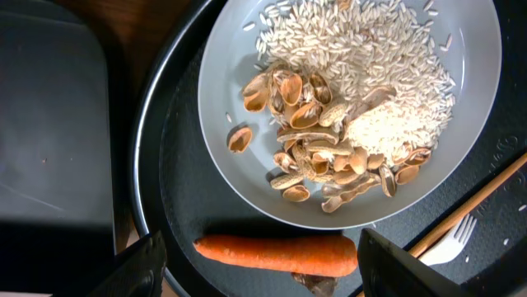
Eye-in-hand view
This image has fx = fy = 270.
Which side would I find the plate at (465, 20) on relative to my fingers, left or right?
Going by the photo, right.
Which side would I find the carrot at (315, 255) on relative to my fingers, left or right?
Going by the photo, right.
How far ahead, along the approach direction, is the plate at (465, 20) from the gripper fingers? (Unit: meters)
0.106 m in the pointing direction.
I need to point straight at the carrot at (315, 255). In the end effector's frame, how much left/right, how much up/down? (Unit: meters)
It's 0.041 m right and 0.093 m down.
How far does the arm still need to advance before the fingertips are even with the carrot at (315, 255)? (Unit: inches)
About 3.1 in.
